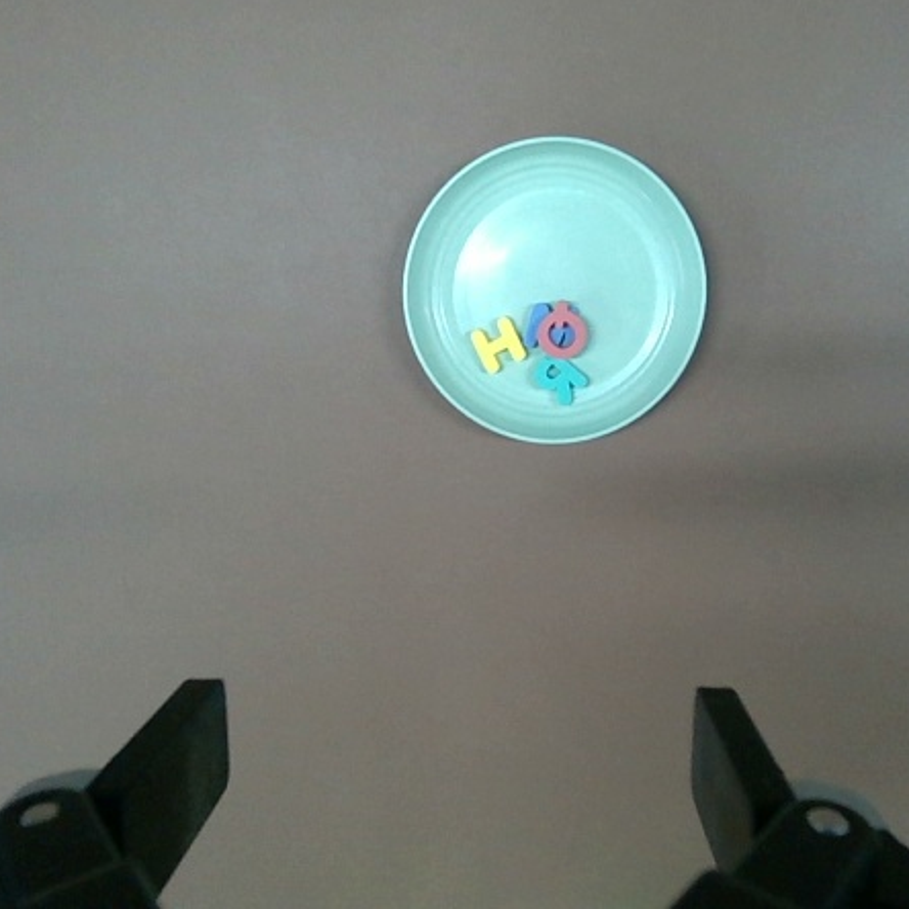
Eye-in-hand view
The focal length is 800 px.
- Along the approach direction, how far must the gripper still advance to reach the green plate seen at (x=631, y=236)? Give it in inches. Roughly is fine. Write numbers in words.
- fifteen inches
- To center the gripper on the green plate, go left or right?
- right
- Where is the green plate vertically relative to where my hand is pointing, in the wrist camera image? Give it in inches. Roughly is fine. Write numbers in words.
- six inches up
